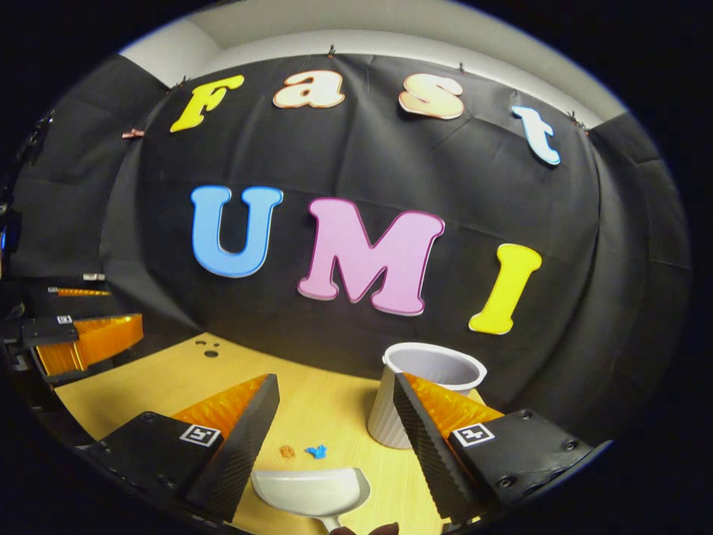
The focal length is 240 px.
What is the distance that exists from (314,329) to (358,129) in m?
0.678

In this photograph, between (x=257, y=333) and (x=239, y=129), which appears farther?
(x=257, y=333)

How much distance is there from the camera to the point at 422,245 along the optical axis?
594 mm

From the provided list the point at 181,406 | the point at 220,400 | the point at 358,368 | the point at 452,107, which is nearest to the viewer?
the point at 220,400

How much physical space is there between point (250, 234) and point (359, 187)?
1.137ft

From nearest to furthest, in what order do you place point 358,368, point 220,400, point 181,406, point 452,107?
point 220,400, point 181,406, point 452,107, point 358,368

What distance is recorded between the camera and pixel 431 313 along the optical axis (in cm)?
62.9

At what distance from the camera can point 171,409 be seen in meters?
0.335

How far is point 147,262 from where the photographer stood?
2.344 ft

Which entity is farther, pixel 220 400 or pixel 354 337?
pixel 354 337

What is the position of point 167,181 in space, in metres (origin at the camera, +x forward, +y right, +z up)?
(0.645, -0.721, 0.390)

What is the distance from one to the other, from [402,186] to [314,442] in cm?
73.6

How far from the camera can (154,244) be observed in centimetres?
70.7

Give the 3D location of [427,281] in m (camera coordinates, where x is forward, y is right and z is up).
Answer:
(0.615, 0.190, -0.041)

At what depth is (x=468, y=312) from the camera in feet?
2.004

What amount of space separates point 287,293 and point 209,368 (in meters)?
0.393

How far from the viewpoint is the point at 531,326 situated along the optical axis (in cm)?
57.7

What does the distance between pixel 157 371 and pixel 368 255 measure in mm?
757

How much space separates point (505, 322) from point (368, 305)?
0.426m

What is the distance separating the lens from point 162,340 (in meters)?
0.690

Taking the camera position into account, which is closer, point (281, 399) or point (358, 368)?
point (281, 399)

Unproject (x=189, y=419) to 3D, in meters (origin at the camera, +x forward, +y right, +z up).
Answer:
(0.065, -0.074, -0.078)

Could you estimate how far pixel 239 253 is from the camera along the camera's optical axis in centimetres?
67.1
